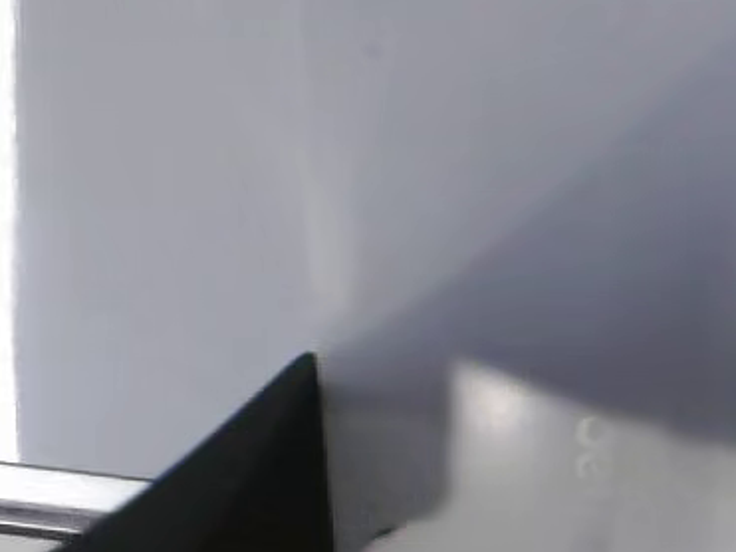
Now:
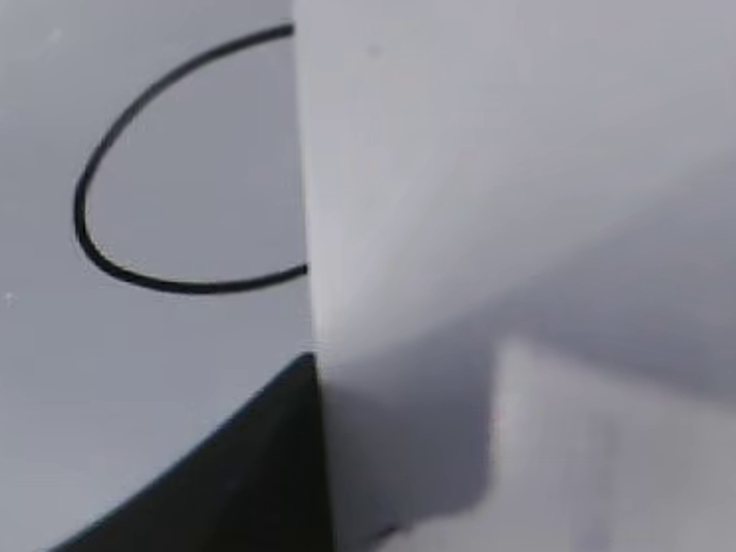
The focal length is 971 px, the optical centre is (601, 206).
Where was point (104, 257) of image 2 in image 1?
out of view
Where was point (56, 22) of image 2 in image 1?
out of view
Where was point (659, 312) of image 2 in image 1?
out of view
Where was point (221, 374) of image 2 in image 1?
out of view
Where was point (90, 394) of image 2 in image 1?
out of view
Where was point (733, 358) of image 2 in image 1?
out of view
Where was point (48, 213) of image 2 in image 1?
out of view
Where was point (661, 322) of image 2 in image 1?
out of view
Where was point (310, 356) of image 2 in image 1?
on the gripper
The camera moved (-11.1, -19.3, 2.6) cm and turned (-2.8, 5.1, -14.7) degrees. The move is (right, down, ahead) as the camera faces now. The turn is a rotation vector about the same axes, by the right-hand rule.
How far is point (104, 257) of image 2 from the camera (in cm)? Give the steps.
In image 1: out of view, so can't triangulate
Depth ≈ 16.8 cm
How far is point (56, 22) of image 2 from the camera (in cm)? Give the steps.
In image 1: out of view, so can't triangulate
Depth ≈ 15.7 cm
